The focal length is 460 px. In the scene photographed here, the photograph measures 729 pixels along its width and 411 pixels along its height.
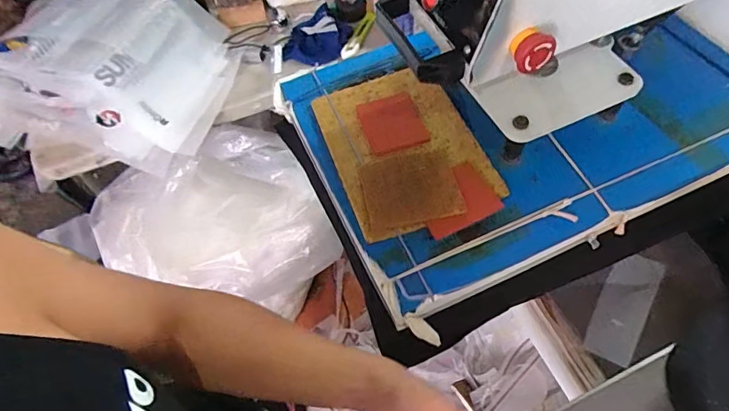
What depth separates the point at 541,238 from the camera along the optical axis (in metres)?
0.555

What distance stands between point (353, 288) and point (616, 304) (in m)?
1.063

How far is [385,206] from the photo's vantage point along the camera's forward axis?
570 mm

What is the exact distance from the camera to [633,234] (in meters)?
0.608

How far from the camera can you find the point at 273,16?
112.2 centimetres

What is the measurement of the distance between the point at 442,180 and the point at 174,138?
0.614 m

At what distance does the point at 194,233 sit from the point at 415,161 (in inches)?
26.49

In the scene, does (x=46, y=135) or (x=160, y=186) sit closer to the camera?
(x=46, y=135)

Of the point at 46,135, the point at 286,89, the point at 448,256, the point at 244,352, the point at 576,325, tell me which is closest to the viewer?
the point at 244,352

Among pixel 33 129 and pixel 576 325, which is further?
pixel 33 129

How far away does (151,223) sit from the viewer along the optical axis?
3.483ft

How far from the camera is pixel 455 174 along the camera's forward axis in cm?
59.1

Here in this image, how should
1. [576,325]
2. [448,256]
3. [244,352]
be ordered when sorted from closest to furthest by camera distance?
[244,352] < [448,256] < [576,325]

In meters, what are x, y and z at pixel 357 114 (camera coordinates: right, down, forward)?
(-0.010, -0.132, 0.672)

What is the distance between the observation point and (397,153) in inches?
24.37

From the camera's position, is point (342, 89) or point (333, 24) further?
point (333, 24)

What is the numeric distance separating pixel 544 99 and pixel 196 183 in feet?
2.917

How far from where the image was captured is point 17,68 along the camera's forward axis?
879 mm

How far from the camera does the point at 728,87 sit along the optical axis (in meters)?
0.677

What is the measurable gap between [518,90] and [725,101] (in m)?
0.331

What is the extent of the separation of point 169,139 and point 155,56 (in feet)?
0.709

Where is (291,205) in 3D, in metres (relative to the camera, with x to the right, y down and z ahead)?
(-0.187, 0.001, 1.180)

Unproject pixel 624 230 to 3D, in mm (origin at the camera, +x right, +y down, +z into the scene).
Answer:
(331, 31, 590)
